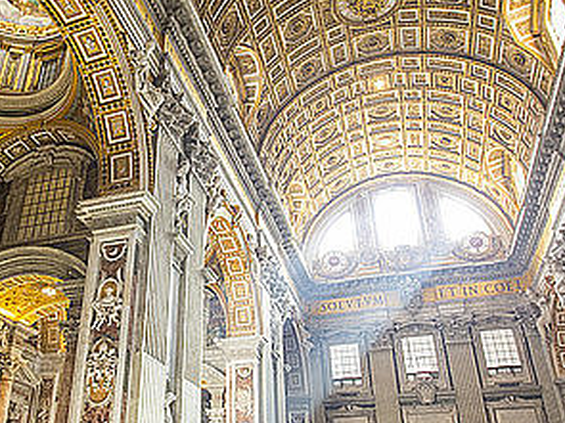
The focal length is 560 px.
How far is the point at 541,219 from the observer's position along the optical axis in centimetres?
1895

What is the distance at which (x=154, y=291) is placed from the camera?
8678 mm

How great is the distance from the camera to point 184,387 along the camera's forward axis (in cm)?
914

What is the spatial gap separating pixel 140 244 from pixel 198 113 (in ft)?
13.9

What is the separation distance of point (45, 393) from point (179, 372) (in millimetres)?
7116

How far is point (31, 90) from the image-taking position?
1157 cm

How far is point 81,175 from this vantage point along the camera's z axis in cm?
1194

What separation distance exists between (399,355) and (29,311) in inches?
584

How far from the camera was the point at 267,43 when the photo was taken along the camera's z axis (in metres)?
16.2

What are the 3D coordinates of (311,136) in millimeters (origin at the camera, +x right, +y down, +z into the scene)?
(893, -2609, 20476)

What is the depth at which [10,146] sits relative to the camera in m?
11.7

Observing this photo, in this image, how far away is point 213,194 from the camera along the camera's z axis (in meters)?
12.7

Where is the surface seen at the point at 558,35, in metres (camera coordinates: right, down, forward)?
(6.49, -4.19, 14.98)

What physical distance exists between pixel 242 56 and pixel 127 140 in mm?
6807

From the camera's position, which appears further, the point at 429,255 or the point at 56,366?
the point at 429,255

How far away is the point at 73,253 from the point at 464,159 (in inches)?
640

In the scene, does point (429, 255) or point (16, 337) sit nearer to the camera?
point (16, 337)

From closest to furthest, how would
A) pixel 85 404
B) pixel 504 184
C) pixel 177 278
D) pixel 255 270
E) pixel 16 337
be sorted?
pixel 85 404
pixel 177 278
pixel 16 337
pixel 255 270
pixel 504 184

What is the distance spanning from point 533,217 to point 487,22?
6438mm

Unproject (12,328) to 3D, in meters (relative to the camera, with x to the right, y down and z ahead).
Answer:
(-6.45, 2.79, 12.44)

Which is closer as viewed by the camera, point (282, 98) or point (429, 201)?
point (282, 98)

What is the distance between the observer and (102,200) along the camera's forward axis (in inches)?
369

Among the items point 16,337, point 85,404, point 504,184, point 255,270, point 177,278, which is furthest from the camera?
point 504,184
